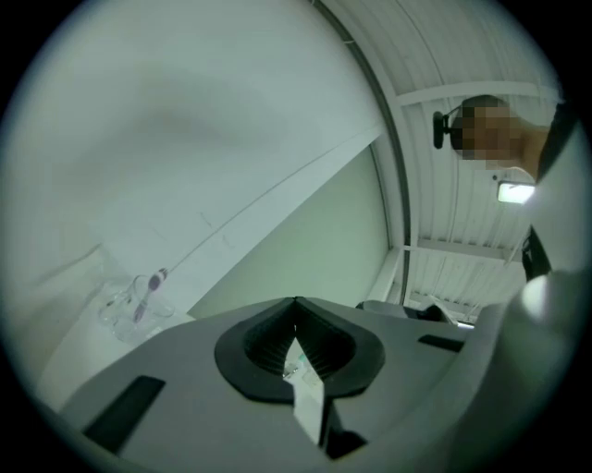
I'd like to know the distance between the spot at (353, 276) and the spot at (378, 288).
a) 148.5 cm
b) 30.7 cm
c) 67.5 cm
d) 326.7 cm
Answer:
c
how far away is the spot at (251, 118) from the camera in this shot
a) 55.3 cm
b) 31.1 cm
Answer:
b
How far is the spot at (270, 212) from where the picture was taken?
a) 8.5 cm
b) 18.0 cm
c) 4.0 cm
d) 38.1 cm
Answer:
d
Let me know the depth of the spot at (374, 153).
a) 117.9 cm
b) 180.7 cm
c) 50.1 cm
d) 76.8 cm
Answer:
a
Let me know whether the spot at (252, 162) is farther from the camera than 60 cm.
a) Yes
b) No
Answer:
b
